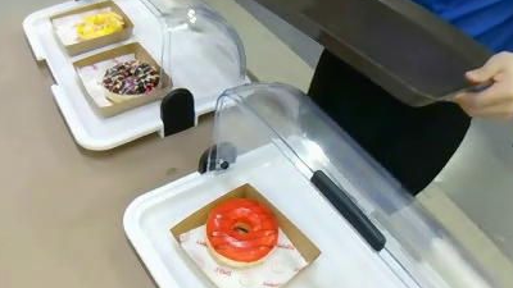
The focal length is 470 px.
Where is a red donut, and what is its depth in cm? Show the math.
Pixel: (243, 229)
Edge pixels: (207, 232), (277, 232)
Span in pixels = 277 - 207 = 70 px
True span ≈ 8.7 cm
Distance = focal length * true span / span in pixels = 470 * 8.7 / 70 = 58.4 cm
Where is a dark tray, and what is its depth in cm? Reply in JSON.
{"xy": [385, 35], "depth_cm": 62.1}
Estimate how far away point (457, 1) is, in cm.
67.3
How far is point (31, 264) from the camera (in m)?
0.51
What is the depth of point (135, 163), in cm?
64.5
